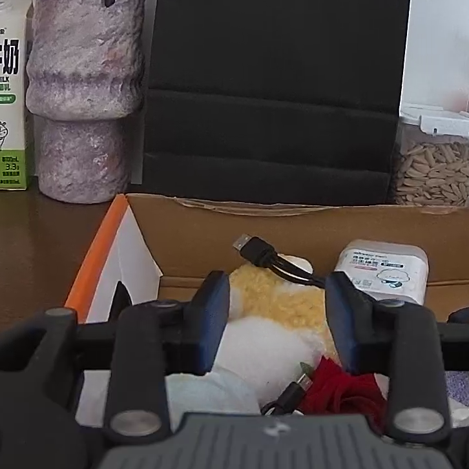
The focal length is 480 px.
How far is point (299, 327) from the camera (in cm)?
22.3
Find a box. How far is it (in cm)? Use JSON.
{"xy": [158, 245], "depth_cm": 33.8}
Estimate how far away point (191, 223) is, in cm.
33.7
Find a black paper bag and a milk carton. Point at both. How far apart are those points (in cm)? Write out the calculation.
Black paper bag: at (280, 26), depth ≈ 46.2 cm
Milk carton: at (0, 20), depth ≈ 45.3 cm
Difference in the image plane ≈ 31.0 cm
Depth difference = 46.2 − 45.3 = 0.9 cm
Total distance = √(difference in the image plane² + depth difference²) = √(31.0² + 0.9²) = 31.0 cm
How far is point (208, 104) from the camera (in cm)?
47.3
